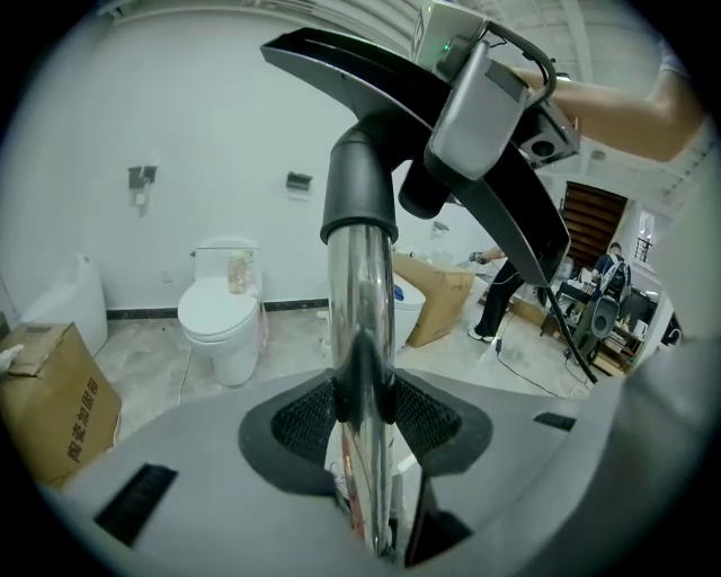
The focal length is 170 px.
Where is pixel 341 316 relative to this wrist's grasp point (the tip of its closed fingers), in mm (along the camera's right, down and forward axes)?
(-19, -38, -21)

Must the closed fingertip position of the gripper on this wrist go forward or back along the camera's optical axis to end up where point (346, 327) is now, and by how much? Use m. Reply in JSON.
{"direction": "back", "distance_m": 0.023}

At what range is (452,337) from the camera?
1.477m

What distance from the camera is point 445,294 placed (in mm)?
1127

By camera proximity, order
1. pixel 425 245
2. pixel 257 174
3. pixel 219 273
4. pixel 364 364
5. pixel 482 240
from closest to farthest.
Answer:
pixel 364 364
pixel 219 273
pixel 257 174
pixel 425 245
pixel 482 240

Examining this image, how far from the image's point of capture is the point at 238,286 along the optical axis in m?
0.651

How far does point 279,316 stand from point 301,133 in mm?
1397

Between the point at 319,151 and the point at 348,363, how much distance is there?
1.434 meters

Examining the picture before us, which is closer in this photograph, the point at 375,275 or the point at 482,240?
the point at 375,275

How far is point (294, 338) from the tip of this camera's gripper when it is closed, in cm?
115.7

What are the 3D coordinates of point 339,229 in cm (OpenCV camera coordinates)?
(-1.3, -3.2, 9.3)

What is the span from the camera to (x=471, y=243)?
8.639 feet

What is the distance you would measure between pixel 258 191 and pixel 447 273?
1.394m

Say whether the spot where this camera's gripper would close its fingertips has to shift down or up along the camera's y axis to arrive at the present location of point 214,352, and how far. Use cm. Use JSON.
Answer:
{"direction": "down", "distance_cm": 18.3}

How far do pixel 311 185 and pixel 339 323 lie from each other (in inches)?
52.45

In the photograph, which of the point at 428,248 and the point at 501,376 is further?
the point at 428,248

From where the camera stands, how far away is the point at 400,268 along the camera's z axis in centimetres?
135.9

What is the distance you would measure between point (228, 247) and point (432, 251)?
2121 millimetres

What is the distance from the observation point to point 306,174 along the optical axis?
1.068m

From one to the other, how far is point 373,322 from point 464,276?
4.492 feet

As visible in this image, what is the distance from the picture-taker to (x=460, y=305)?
4.450 ft

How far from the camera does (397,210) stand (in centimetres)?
158.6

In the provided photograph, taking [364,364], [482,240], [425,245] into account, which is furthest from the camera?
[482,240]

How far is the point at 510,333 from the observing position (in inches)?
68.34

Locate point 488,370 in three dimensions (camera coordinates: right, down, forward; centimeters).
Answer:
(100.5, 67.6, 111.2)

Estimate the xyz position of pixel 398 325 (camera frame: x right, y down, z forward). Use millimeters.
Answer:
(202, 226, 967)

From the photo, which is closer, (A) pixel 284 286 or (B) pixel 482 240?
(A) pixel 284 286
